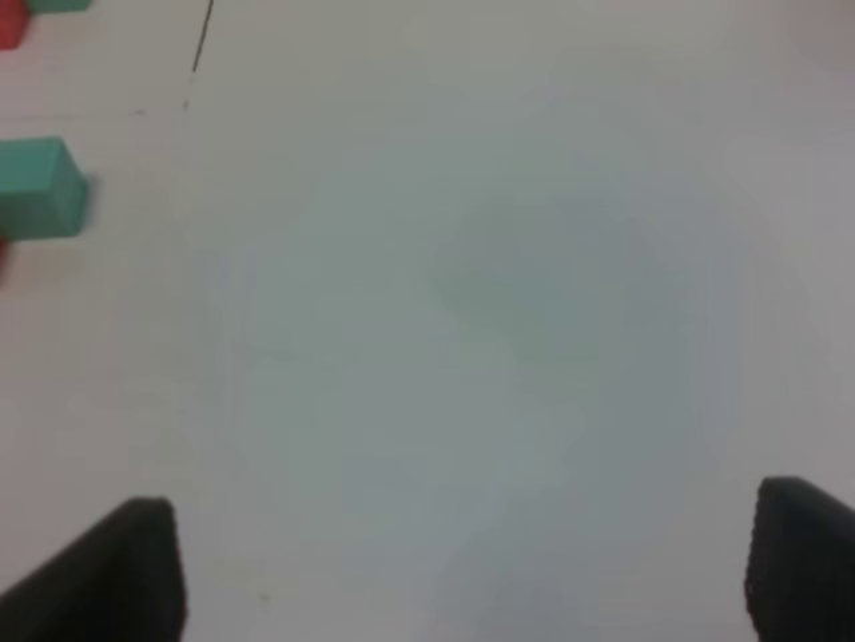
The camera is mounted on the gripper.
Prompt: How far to the left or right of where the gripper is pointing is the teal block? Answer in centimeters.
Response: left by 20.1

Prompt: How far is the teal block beyond where the jaws currently end, along the gripper axis? Answer in centimeters.
Response: 34.0

